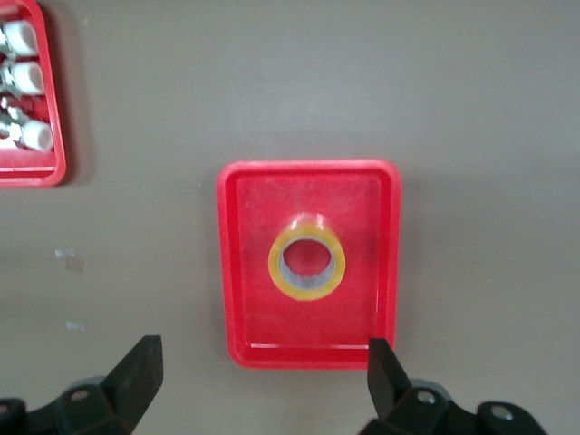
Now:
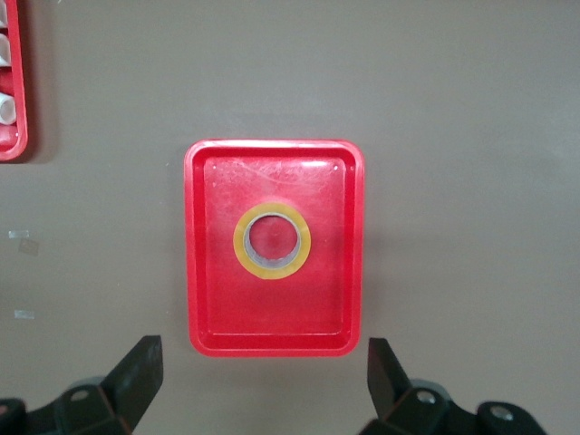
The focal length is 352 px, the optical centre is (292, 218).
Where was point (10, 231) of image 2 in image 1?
[56, 250]
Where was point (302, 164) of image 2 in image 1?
[336, 182]
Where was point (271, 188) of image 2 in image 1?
[304, 207]
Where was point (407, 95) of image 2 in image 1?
[448, 106]
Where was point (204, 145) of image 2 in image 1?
[236, 167]
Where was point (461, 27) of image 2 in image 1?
[513, 28]
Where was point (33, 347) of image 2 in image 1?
[86, 354]
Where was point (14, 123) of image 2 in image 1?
[52, 149]
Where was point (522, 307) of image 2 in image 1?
[564, 323]
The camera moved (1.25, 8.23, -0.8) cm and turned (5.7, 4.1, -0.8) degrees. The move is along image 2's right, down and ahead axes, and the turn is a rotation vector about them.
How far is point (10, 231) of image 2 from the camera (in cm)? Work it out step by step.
Same point in image 1: (56, 250)
Lens distortion: small
Without the rotation = (56, 250) rotated by (-5.7, -4.1, 0.8) degrees = (13, 285)
Shift in y = 285 − 231 = 54 px
Pixels from centre = 285 − 218 = 67 px
Depth = (focal length × move down − pixels from centre × move ahead) ÷ shift = (352 × 8.23 − 67 × (-0.8)) ÷ 54 = (2896.96 − (-53.6)) ÷ 54 = 2950.56 ÷ 54 = 54.6 cm
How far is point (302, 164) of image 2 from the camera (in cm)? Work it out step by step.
Same point in image 1: (336, 182)
Lens distortion: small
Without the rotation = (336, 182) rotated by (-5.7, -4.1, 0.8) degrees = (311, 218)
Shift in y = 218 − 164 = 54 px
Pixels from centre = 218 − 218 = 0 px
Depth = (focal length × move down − pixels from centre × move ahead) ÷ shift = (352 × 8.23 − 0 × (-0.8)) ÷ 54 = (2896.96 − 0) ÷ 54 = 2896.96 ÷ 54 = 53.6 cm
